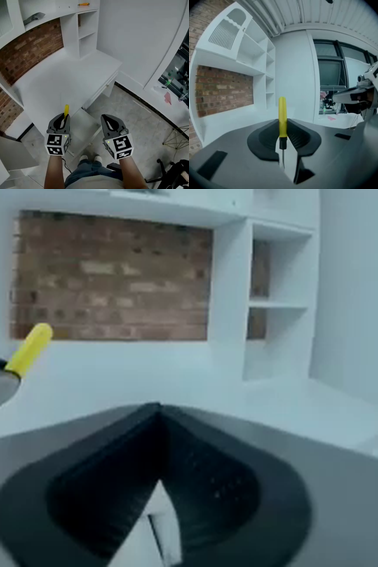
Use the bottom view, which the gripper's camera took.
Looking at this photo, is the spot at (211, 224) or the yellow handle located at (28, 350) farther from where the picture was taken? The spot at (211, 224) lies farther out.
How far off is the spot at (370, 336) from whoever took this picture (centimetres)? That's 88.7 cm.
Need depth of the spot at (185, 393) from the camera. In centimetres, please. Close to 73.9 cm.
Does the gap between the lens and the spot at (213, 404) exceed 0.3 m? Yes
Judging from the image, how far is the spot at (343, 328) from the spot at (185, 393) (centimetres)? Straight line: 70.9 cm.
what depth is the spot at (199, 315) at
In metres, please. It's about 0.994 m away.
